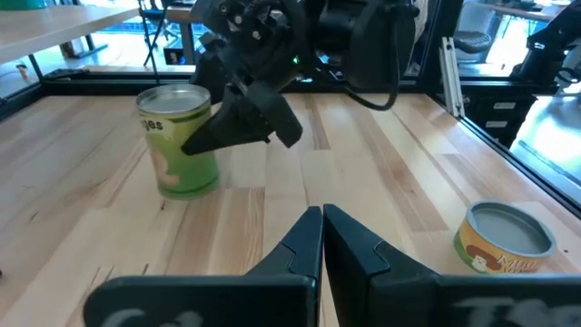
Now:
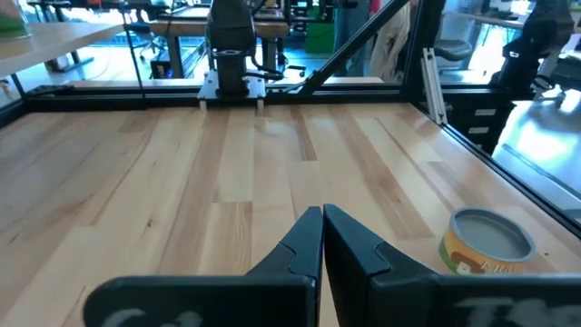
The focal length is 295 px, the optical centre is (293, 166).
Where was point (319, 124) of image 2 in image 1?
[332, 113]
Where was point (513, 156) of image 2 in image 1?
[529, 153]
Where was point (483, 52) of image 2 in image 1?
[502, 44]
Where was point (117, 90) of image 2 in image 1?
[132, 75]
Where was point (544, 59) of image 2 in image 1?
[569, 51]
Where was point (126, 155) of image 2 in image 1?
[140, 140]
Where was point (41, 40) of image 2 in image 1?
[55, 22]
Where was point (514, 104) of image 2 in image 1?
[535, 97]
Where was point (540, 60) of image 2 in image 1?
[566, 52]
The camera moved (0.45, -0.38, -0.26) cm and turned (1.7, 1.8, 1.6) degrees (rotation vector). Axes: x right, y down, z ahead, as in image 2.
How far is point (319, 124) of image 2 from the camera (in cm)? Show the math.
Same point in image 1: (332, 113)
Lens distortion: small
With the camera's turn undone = (332, 113) rotated by (-1.7, -1.8, -1.6) degrees = (321, 121)
Disparity in y = 121 - 124 = -3 px, too small to triangulate
Estimated depth ≈ 49.9 cm
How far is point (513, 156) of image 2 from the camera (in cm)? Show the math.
Same point in image 1: (529, 153)
Lens distortion: small
With the camera's turn undone = (529, 153) rotated by (-1.7, -1.8, -1.6) degrees = (514, 156)
Disparity in x = 514 - 513 = 1 px, too small to triangulate
Estimated depth ≈ 200.2 cm
